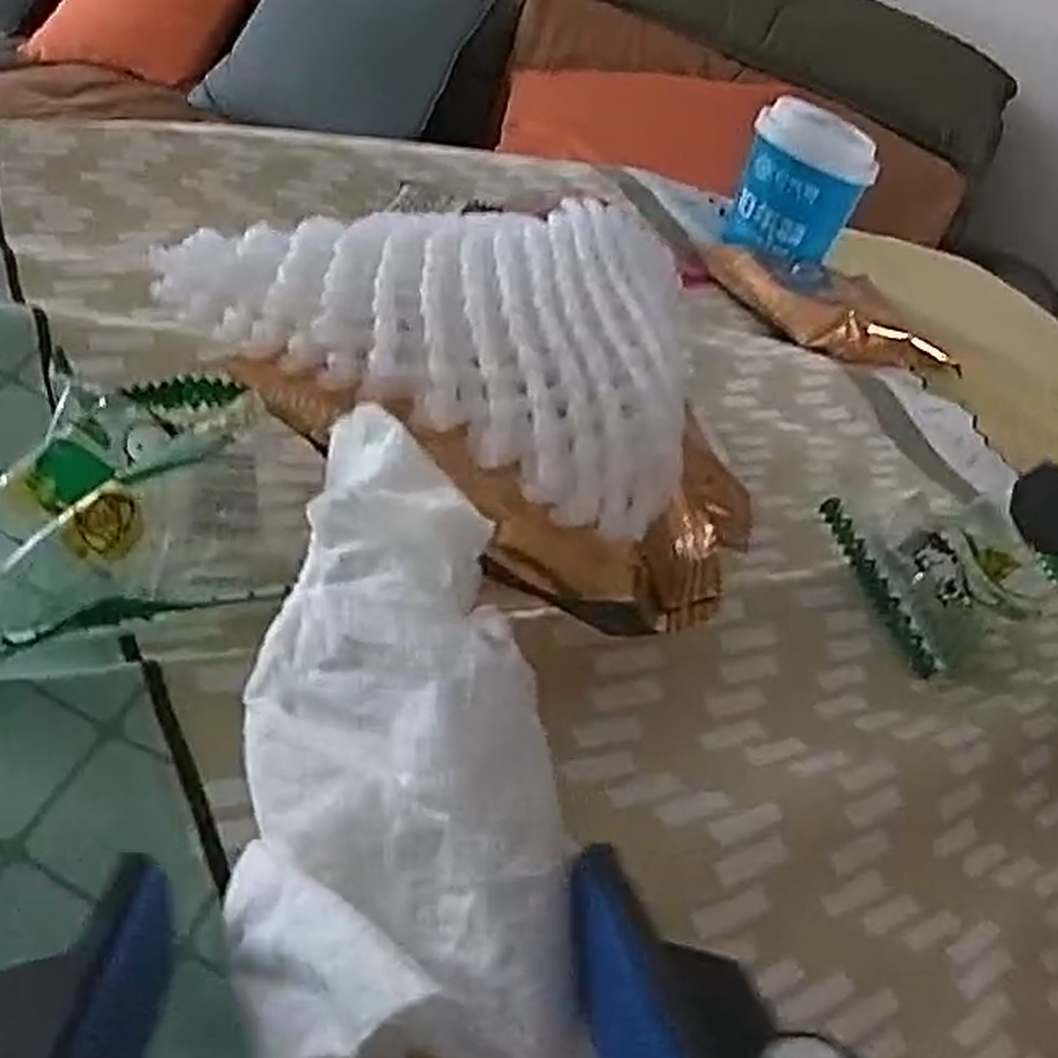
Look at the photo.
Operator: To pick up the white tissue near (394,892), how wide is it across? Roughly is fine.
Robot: 4cm.
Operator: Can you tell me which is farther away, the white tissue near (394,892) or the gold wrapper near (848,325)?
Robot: The gold wrapper.
